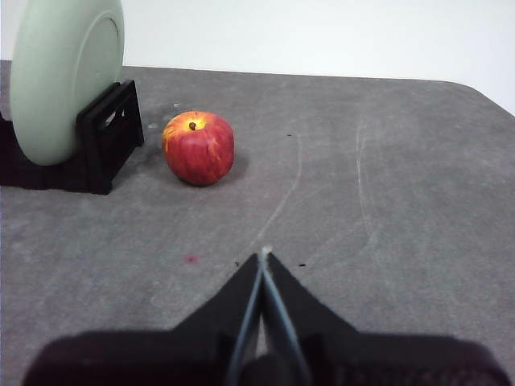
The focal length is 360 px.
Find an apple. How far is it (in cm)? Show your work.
Pixel: (197, 137)
Edge pixels: (197, 111), (197, 185)
Apparent size = 185 - 111 = 74 px
Actual size ≈ 7.6 cm
Distance = focal length * actual size / apparent size = 360 * 7.6 / 74 = 37.0 cm
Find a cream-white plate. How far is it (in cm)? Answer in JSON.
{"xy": [68, 50], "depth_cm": 28.1}
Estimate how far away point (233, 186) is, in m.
0.382
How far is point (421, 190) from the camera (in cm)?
39.1
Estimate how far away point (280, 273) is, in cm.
11.1
